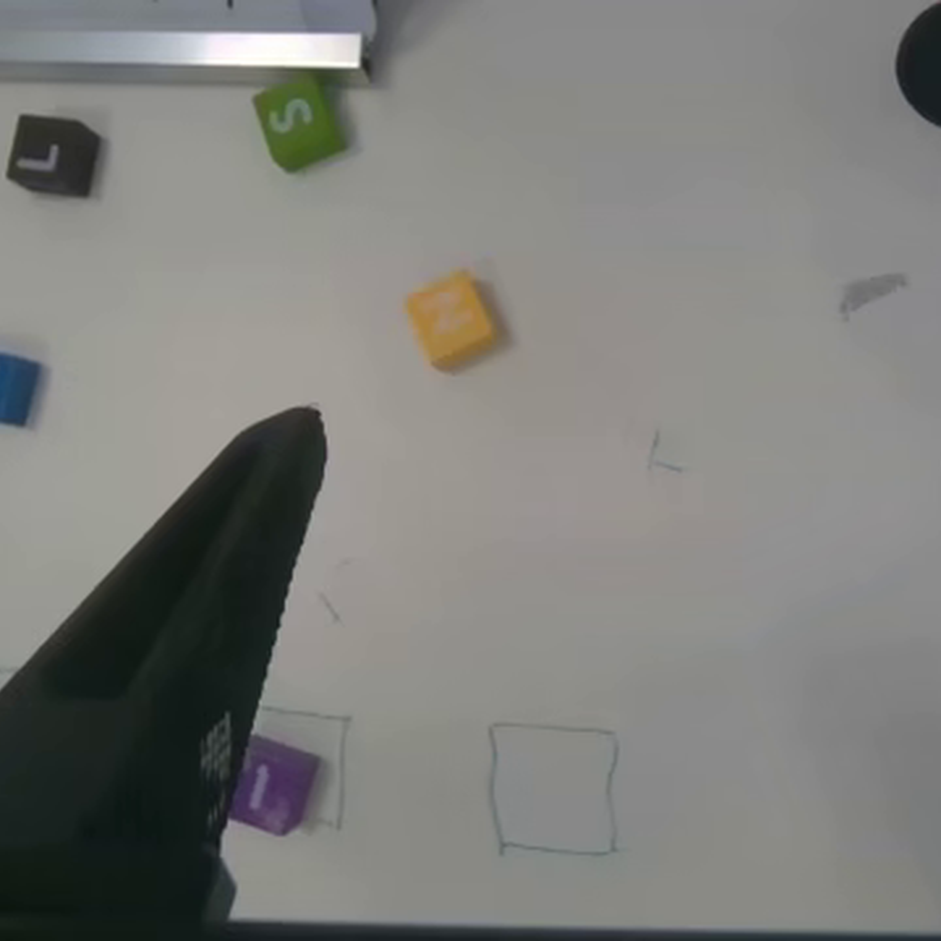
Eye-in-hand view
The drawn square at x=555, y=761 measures 47 millimeters across.
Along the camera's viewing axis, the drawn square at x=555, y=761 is 333 millimeters out.
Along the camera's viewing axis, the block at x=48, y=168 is 362 millimeters out.
